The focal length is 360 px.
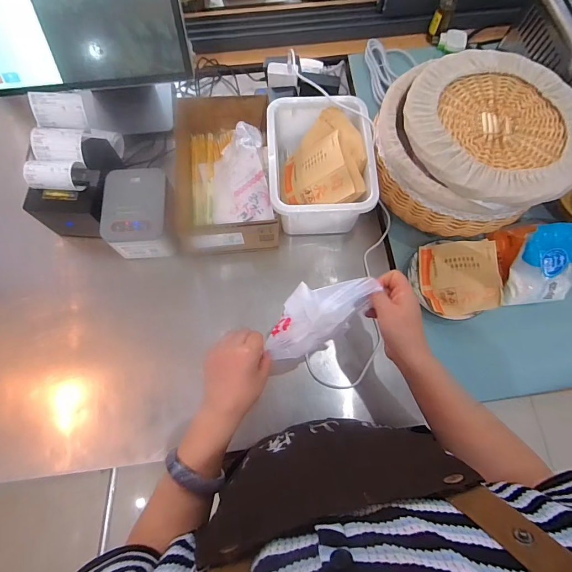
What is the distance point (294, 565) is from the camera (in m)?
0.225

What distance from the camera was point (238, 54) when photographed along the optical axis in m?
0.821

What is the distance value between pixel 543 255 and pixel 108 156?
30.86 inches

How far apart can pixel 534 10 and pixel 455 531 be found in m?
0.878

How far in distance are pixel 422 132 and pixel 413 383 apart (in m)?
0.383

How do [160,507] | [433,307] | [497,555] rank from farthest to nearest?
[433,307] → [160,507] → [497,555]

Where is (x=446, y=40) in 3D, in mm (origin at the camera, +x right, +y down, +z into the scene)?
(377, -578, 843)

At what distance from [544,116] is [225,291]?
625mm

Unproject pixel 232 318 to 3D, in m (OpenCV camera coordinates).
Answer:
(-0.100, 0.062, 0.671)

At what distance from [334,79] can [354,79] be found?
137 mm

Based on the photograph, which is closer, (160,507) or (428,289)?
(160,507)

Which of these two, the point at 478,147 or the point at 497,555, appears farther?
the point at 478,147

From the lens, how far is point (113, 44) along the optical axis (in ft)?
1.997

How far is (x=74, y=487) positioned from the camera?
1.352 meters

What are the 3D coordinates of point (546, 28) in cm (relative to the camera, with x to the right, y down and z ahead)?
(47.3, -46.7, 64.9)

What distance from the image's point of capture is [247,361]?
0.433 meters

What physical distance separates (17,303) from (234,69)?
0.683 m

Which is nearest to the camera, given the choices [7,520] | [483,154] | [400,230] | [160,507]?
[160,507]

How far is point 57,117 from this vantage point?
2.045ft

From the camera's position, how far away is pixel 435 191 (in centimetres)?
56.5

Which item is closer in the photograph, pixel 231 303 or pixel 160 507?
pixel 160 507

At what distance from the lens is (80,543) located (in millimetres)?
1337

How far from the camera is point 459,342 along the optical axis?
67.7 cm
